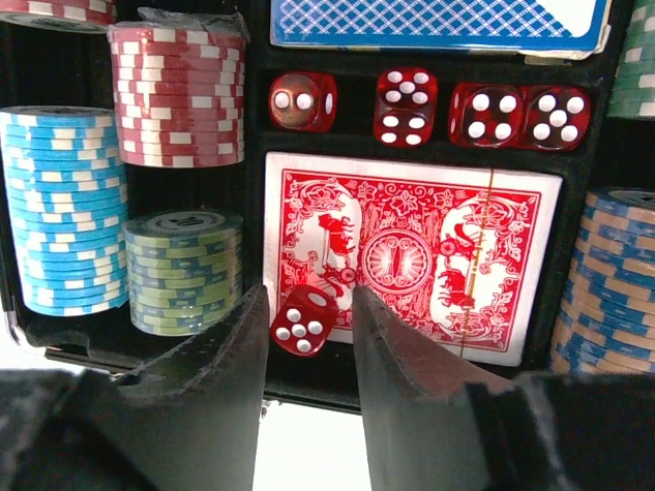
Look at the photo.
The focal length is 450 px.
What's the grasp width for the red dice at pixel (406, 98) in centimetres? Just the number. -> 1.8
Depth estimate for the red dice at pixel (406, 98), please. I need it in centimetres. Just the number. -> 13.3
